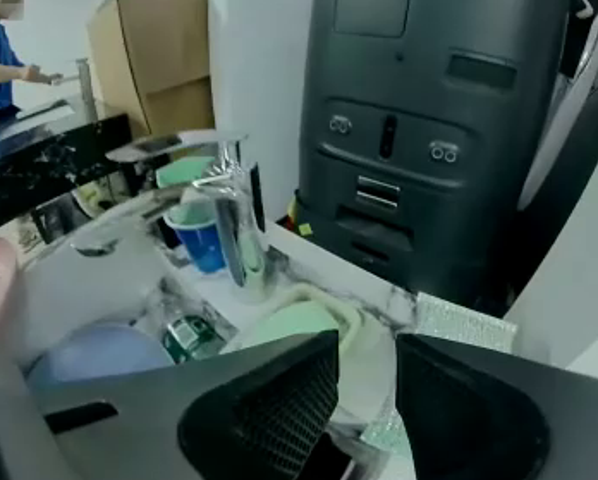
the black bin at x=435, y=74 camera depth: 34.5 centimetres.
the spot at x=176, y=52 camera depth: 55.1 centimetres.
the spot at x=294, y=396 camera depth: 8.2 centimetres.
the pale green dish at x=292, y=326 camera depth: 23.6 centimetres.
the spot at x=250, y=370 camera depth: 7.5 centimetres.
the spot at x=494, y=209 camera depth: 42.2 centimetres.
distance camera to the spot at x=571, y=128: 43.9 centimetres.
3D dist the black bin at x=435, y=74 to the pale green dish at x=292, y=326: 44.1 centimetres.
